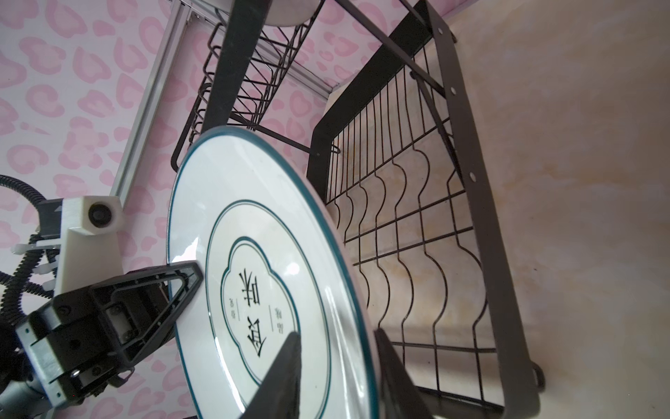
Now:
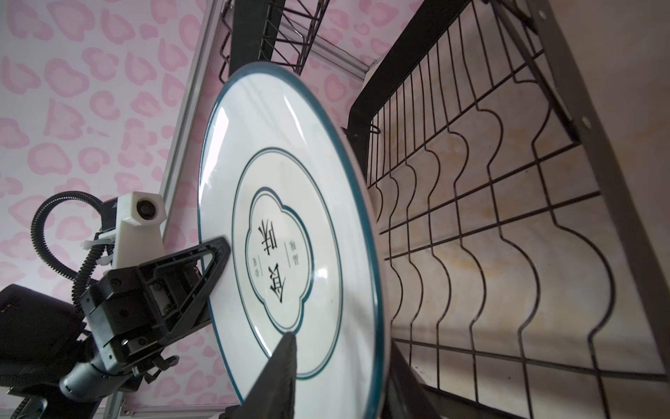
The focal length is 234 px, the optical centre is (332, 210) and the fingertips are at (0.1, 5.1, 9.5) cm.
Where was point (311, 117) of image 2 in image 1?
[289, 185]
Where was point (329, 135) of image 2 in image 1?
[308, 203]
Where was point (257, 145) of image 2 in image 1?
[236, 194]
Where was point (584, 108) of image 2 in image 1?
[473, 164]
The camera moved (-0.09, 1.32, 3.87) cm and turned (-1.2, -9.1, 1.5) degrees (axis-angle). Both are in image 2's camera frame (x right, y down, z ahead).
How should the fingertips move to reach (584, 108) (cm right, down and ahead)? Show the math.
Same point in image 1: (473, 164)
Lens distortion: small
Without the rotation = (473, 164) rotated by (1.2, 9.1, -1.5) degrees = (529, 148)
Parallax in x = 529 - 584 = -55 px
Pixels from centre = 529 - 332 = 197 px
Depth = (focal length * move right - pixels from centre * move ahead) / parallax = (234 * (-0.09) - 197 * 3.87) / (-55) = (-21.06 - 762.39) / (-55) = -783.45 / (-55) = 14.2 cm
Right of the camera ≈ 15.3 cm
Down from the camera ≈ -5.8 cm
From the fingertips = (right, down, depth) - fingertips = (15.3, -5.8, 14.2) - (0.1, 5.1, 9.5) = (15.2, -10.9, 4.7) cm
Between the fingers? no
